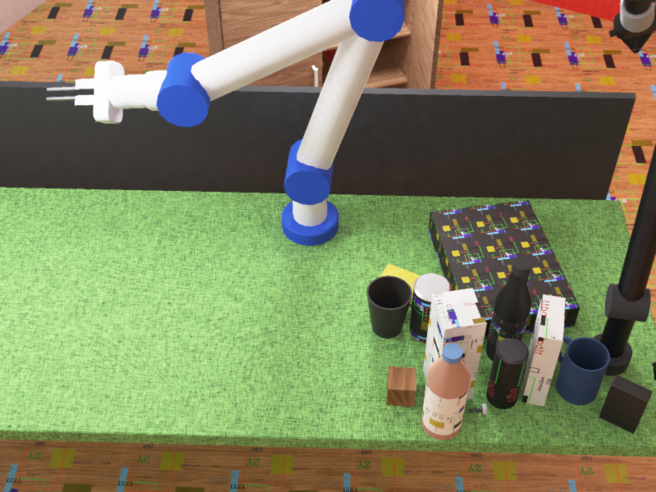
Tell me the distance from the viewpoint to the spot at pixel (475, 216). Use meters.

1.80 m.

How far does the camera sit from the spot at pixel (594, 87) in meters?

3.48 m.

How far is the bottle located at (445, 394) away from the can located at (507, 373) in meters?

0.12 m.

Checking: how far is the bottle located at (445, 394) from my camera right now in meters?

1.42 m.

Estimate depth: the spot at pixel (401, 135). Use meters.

1.95 m.

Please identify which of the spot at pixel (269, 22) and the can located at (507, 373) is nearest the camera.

The can located at (507, 373).

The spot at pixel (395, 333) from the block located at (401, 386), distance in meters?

0.15 m.

